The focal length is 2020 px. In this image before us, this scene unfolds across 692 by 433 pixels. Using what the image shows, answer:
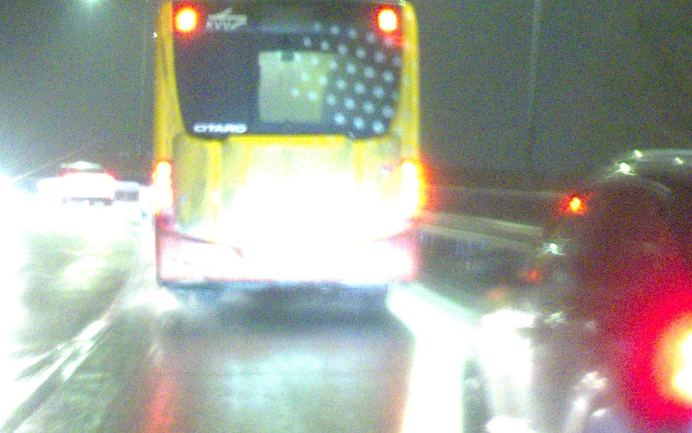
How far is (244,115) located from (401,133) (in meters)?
1.46

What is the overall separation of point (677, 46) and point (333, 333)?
21011 millimetres

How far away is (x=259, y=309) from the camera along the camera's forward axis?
18.6m

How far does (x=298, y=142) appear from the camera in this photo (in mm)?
18472

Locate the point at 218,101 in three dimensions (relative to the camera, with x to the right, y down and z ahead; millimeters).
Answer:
(-1162, -1039, 18440)

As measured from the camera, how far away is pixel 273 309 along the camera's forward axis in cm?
1805

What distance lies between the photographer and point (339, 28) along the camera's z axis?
18.5 meters

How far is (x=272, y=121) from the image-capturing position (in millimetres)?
18439

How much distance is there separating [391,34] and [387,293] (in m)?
2.36

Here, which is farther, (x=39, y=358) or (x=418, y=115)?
(x=418, y=115)

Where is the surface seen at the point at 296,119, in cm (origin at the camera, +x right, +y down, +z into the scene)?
(-46, -89, 1848)

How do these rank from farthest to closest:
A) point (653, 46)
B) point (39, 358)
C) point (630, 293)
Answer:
point (653, 46) → point (39, 358) → point (630, 293)

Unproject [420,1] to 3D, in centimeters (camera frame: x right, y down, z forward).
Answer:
(68, -196, 1857)

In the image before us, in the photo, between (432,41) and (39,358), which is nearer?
(39,358)

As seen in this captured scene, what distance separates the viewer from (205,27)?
726 inches

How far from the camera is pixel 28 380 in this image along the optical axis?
1449 centimetres

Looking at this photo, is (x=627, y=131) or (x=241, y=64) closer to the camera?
(x=241, y=64)

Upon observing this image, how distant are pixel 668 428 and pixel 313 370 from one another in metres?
13.3

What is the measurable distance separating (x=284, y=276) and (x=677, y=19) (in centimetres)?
2152

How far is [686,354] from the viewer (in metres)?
5.66

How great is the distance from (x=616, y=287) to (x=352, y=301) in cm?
1151

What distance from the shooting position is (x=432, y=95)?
61.1ft

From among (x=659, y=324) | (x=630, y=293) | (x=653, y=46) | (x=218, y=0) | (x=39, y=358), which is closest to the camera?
(x=659, y=324)
